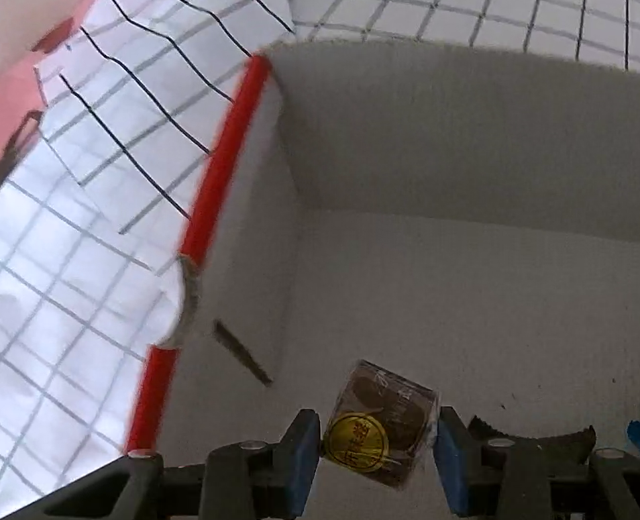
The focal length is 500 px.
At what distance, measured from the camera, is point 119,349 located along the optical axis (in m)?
0.258

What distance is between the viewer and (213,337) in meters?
0.162

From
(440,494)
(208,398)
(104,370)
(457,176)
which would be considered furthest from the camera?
(104,370)

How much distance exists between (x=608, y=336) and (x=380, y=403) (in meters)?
0.143

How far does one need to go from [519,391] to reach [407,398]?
0.322 feet

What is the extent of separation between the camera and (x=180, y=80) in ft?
1.092

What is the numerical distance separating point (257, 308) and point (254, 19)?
0.257m

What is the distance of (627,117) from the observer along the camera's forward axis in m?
0.171

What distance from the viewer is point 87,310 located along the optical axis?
0.886 feet

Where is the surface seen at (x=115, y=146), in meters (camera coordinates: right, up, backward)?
(-0.138, 0.077, -0.312)

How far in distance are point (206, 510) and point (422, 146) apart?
0.181 m

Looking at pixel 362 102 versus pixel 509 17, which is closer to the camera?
pixel 362 102

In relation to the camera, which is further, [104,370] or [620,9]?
[620,9]

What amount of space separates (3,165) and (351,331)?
12.31 inches

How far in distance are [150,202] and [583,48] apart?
321mm

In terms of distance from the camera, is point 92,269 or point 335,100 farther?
point 92,269

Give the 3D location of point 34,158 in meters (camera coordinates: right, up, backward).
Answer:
(-0.197, 0.072, -0.300)

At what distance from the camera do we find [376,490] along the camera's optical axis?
20.2cm

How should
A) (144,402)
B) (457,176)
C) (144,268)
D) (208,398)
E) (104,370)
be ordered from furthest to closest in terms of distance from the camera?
1. (144,268)
2. (104,370)
3. (457,176)
4. (208,398)
5. (144,402)

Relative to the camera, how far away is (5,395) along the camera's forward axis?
23.8cm

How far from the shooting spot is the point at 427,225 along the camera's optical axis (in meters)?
0.256

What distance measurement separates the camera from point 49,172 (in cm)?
29.9

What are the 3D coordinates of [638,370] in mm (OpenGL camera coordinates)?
(153, -52, -203)
